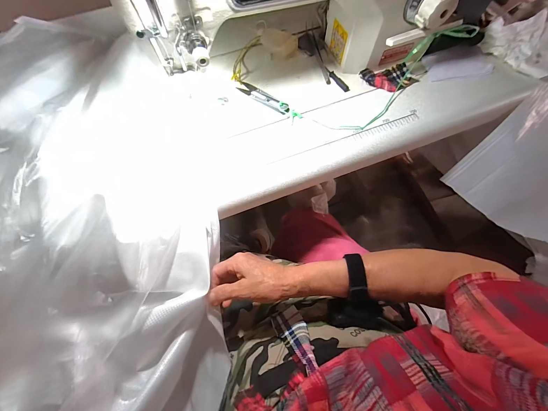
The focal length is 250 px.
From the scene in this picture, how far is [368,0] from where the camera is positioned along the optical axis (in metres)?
0.328

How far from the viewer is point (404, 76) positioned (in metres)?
0.407

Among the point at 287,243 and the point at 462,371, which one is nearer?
the point at 462,371

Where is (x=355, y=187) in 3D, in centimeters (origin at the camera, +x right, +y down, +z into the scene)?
(30.3, -6.7, 94.1)

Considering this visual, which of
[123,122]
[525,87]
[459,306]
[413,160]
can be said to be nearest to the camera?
[459,306]

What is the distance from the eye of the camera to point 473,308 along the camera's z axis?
23.8cm

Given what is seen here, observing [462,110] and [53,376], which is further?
[462,110]

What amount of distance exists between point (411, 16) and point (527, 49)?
0.727 feet

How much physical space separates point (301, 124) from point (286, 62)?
5.22 inches

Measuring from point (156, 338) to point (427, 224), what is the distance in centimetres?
92.0

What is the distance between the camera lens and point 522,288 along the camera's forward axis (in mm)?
231

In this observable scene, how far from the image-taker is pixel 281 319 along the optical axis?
1.236 feet

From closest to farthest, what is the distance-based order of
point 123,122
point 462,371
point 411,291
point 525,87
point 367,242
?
1. point 462,371
2. point 411,291
3. point 123,122
4. point 525,87
5. point 367,242

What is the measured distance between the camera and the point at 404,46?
400mm

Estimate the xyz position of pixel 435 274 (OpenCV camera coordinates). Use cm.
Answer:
(18.5, 7.9, 29.0)

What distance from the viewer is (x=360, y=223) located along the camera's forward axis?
2.944ft

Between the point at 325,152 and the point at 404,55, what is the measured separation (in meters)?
0.217

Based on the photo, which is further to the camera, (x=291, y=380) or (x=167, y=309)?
(x=167, y=309)

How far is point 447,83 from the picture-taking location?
41.1 centimetres

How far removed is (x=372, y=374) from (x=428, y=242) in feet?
2.705

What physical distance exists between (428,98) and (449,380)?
1.262ft

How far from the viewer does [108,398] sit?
0.929 ft

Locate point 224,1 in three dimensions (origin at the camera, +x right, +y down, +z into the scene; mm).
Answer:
(-52, -215, 267)
